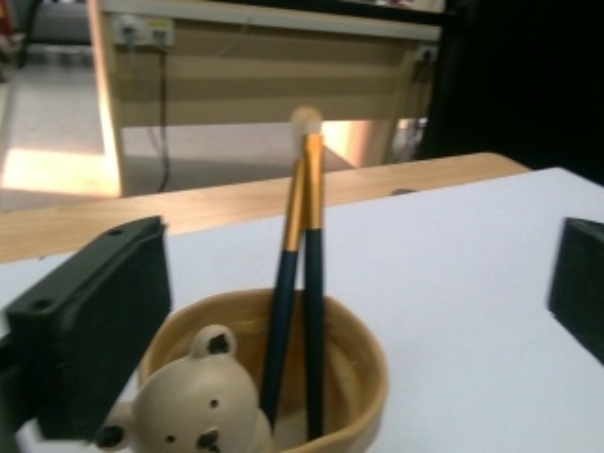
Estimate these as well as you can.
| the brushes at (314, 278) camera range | 149 millimetres |
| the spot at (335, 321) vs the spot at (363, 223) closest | The spot at (335, 321) |
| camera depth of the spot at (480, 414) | 208 millimetres |
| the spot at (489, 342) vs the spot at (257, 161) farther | The spot at (257, 161) |
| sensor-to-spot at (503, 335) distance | 259 millimetres |
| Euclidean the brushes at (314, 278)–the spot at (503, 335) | 174 millimetres |
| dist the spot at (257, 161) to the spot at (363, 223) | 1843 millimetres |
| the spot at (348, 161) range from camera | 2216 millimetres |
